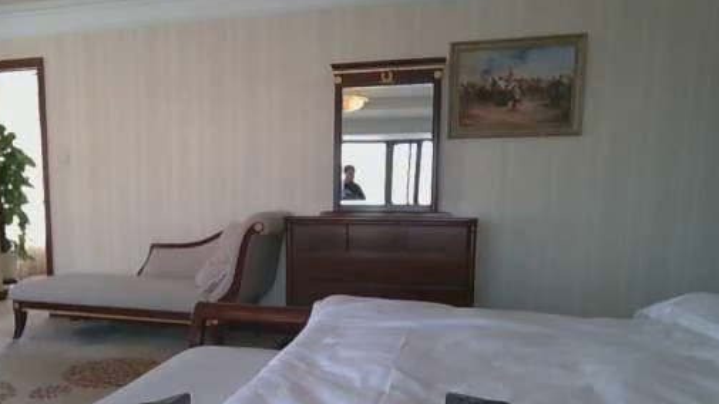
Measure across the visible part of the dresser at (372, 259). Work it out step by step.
Physical size ~ 113.3 cm
Endpoints: (286, 259), (474, 259)
Size in the image = 474 - 286 = 188 px
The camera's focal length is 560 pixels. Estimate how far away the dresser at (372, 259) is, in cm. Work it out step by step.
Depth = focal length * physical size / size in the image = 560 * 113.3 / 188 = 337.5 cm
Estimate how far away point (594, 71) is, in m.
3.393
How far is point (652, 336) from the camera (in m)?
1.507
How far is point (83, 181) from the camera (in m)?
4.435
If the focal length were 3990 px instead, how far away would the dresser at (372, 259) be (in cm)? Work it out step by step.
Depth = focal length * physical size / size in the image = 3990 * 113.3 / 188 = 2404.6 cm
